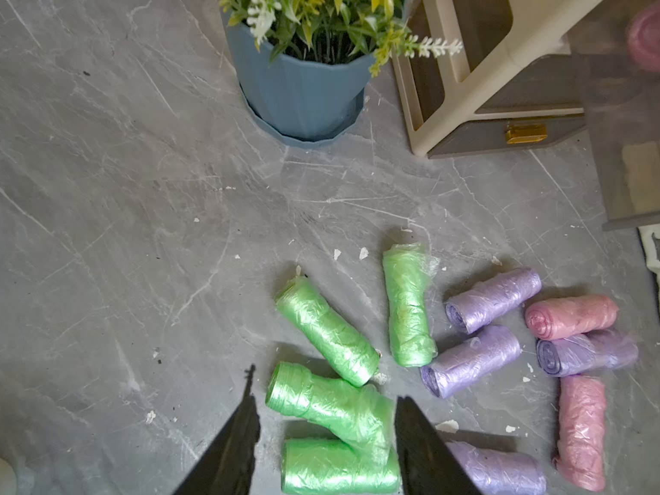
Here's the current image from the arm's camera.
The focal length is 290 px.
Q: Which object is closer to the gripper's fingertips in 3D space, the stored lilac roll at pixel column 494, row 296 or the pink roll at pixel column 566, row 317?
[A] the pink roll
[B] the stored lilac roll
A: B
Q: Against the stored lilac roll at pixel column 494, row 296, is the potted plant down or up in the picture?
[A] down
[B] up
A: B
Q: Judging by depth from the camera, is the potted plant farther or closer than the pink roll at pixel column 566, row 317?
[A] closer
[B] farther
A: A
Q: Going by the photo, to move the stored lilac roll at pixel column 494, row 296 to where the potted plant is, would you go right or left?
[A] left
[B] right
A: A
